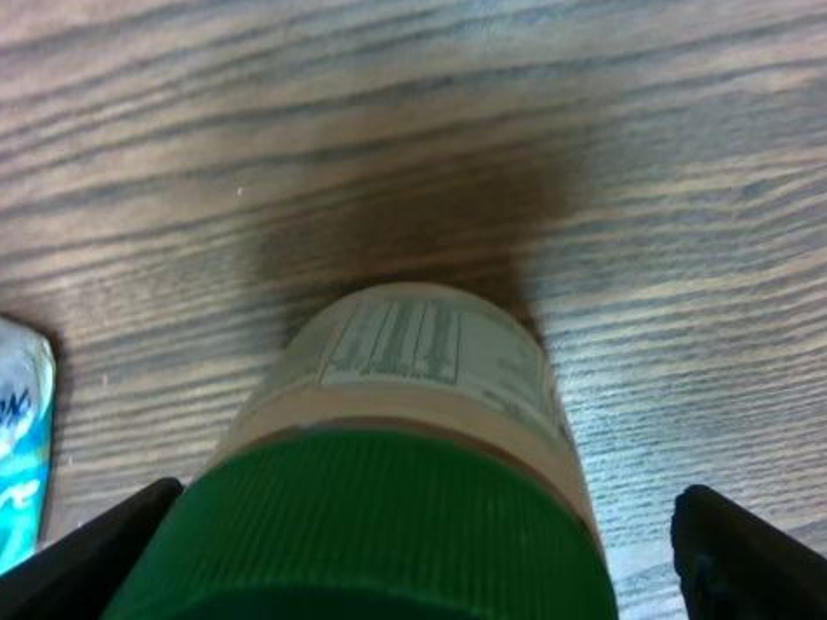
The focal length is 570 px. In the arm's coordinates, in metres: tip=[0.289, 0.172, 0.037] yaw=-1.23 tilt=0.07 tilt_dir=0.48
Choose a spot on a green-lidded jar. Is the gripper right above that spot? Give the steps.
Green-lidded jar: at (386, 501)
Going straight down, the gripper lands at: (450, 383)
Error right in the picture ≈ -0.006 m
Error up in the picture ≈ 0.025 m (as if seen from straight overhead; perspective puts the point's pixel below the landing spot)
Picture right, in the arm's axes = (cos(yaw), sin(yaw)) = (cos(-1.23), sin(-1.23)) = (0.334, -0.942)
Picture up, in the arm's axes = (-sin(yaw), cos(yaw)) = (0.942, 0.334)
Move = error right × picture right + error up × picture up = -0.006 × (0.334, -0.942) + 0.025 × (0.942, 0.334) = (0.022, 0.014) m
Goal = tip + move = (0.289, 0.172) + (0.022, 0.014) = (0.311, 0.186) m
Length of the move = √(0.022² + 0.014²) = 0.026 m
Lined up (within 0.02 m)? 0.026 ≥ 0.02, so no
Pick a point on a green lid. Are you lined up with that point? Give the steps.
Green lid: at (355, 523)
Going straight down, the gripper lands at: (450, 383)
Error right in the picture ≈ -0.009 m
Error up in the picture ≈ 0.025 m (as if seen from straight overhead; perspective puts the point's pixel below the landing spot)
Picture right, in the arm's axes = (cos(yaw), sin(yaw)) = (cos(-1.23), sin(-1.23)) = (0.334, -0.942)
Picture up, in the arm's axes = (-sin(yaw), cos(yaw)) = (0.942, 0.334)
Move = error right × picture right + error up × picture up = -0.009 × (0.334, -0.942) + 0.025 × (0.942, 0.334) = (0.021, 0.017) m
Goal = tip + move = (0.289, 0.172) + (0.021, 0.017) = (0.310, 0.189) m
Length of the move = √(0.021² + 0.017²) = 0.027 m
Lined up (within 0.02 m)? 0.027 ≥ 0.02, so no
